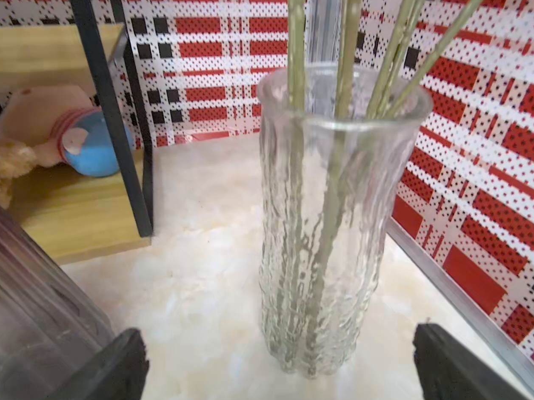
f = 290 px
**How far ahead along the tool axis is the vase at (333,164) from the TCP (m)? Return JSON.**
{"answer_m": 0.043}

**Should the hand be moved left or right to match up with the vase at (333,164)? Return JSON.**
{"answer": "right"}

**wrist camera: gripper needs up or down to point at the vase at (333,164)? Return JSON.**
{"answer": "up"}

